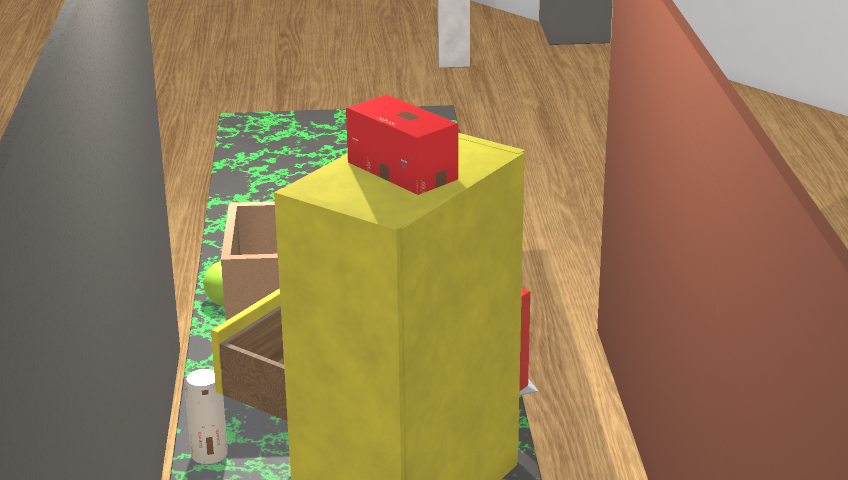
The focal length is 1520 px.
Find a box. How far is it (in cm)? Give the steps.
Pixel: (402, 143)
Opposite edges: (346, 121), (457, 167)
Span in pixels = √((457 − 346)² + (167 − 121)²) = 120 px
Actual span ≈ 15.4 cm
Depth = focal length × actual span ÷ span in pixels = 1520 × 15.4 ÷ 120 = 195.1 cm
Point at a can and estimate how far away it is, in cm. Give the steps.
Pixel: (205, 418)
Opposite edges: (201, 369), (210, 464)
Span in pixels = √((210 − 201)² + (464 − 369)²) = 95 px
Actual span ≈ 14.2 cm
Depth = focal length × actual span ÷ span in pixels = 1520 × 14.2 ÷ 95 = 227.2 cm
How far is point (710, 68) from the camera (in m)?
2.534
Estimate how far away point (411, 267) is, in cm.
180.0
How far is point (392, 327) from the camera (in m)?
1.822
